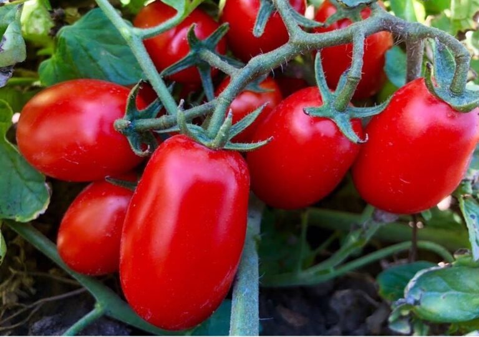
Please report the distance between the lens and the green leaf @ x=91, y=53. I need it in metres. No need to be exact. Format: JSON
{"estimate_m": 0.41}
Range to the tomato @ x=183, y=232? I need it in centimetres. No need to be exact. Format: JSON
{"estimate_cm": 33}
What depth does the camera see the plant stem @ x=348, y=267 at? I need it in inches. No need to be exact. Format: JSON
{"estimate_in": 17}
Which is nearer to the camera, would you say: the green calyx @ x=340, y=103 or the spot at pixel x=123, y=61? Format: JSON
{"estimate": "green calyx @ x=340, y=103"}
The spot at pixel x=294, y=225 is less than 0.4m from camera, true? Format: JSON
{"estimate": false}
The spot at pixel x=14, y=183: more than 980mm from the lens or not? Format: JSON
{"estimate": false}
